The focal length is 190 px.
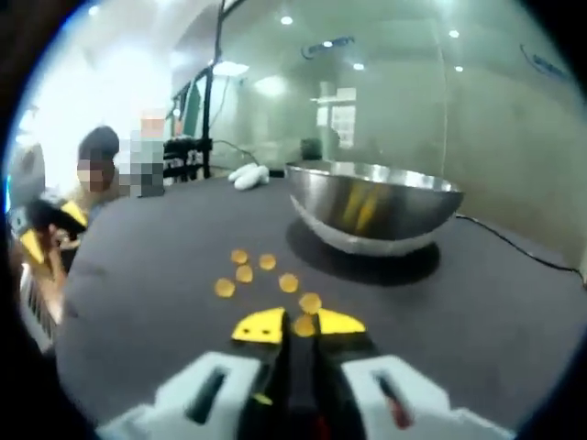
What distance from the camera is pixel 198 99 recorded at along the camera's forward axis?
68.4cm

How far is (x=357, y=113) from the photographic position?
53.8 cm

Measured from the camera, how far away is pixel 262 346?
67mm

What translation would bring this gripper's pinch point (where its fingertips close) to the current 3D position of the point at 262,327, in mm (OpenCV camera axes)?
(-30, -4, -46)

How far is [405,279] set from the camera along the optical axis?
16.6cm

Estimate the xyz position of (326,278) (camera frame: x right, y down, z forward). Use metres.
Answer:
(0.023, 0.052, 0.172)

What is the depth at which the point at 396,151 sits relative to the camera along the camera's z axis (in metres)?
0.489

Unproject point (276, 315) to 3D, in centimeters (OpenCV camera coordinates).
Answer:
(-1.4, 5.0, 9.4)

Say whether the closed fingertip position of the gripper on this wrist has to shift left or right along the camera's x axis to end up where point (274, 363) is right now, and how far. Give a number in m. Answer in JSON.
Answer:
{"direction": "left", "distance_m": 0.021}

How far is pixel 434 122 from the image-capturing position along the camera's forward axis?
37.4cm

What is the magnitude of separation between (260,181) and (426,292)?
489 mm

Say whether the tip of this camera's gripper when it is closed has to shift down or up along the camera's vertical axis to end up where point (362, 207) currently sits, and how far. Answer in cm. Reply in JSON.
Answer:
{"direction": "up", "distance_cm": 6.5}

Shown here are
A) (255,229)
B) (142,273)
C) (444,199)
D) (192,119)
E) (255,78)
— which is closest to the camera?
(444,199)

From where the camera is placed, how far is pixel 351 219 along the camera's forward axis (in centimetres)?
13.7

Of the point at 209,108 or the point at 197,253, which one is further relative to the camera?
the point at 209,108

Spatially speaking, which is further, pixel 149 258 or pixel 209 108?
pixel 209 108

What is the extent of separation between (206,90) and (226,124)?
20.60 inches

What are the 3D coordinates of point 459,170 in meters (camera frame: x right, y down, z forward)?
(0.408, -0.135, 0.364)

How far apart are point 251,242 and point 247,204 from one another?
159 mm

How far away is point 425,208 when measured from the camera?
0.373 feet

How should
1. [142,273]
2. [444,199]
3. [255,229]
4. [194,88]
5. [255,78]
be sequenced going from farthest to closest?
[255,78]
[194,88]
[255,229]
[142,273]
[444,199]

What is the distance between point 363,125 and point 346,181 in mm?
530

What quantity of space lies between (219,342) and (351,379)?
8.9cm

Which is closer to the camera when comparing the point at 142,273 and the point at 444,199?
the point at 444,199

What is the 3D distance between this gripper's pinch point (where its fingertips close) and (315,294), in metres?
0.023

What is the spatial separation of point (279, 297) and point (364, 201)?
9.8 centimetres

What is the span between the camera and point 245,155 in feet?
3.463
